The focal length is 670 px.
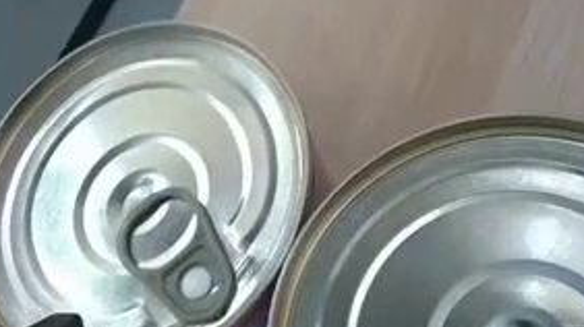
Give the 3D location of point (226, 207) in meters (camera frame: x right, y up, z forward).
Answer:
(-0.013, -0.009, 0.129)

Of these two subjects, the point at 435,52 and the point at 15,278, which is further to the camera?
the point at 435,52

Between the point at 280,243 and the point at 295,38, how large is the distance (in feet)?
0.293

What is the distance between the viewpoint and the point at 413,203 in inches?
4.50

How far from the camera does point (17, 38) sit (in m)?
1.751

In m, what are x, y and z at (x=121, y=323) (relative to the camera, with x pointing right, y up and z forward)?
(-0.033, -0.031, 0.126)

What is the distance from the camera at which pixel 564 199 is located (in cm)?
11.0

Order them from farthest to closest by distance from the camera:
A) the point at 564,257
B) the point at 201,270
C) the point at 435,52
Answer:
1. the point at 435,52
2. the point at 201,270
3. the point at 564,257

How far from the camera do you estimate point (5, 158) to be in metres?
0.147

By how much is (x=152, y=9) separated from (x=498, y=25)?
1543 mm

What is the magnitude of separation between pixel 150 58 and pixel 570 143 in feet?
0.285

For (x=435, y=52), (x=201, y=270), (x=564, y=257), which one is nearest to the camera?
(x=564, y=257)

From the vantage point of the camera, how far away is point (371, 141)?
176 millimetres

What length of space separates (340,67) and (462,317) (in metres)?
0.097

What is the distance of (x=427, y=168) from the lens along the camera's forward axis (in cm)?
11.5

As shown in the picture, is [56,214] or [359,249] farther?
[56,214]

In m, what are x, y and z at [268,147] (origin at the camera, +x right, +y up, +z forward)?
(-0.005, 0.003, 0.132)

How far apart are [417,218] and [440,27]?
86 mm

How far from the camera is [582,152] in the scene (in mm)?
111

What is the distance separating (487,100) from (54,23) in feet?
5.641

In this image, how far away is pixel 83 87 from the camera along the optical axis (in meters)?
0.149

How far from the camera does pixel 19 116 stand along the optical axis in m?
0.150

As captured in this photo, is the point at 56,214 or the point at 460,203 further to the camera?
the point at 56,214
